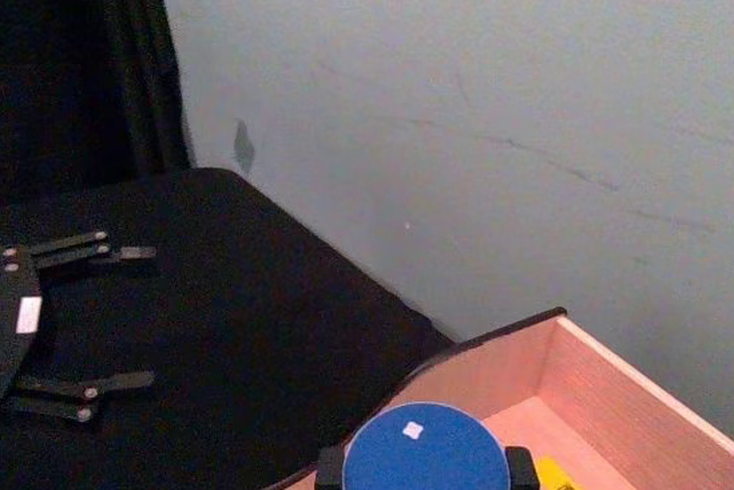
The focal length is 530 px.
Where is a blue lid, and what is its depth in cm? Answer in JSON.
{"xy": [425, 481], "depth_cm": 14.7}
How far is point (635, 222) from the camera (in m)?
0.29
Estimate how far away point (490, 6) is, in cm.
31.4
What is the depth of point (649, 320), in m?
0.30
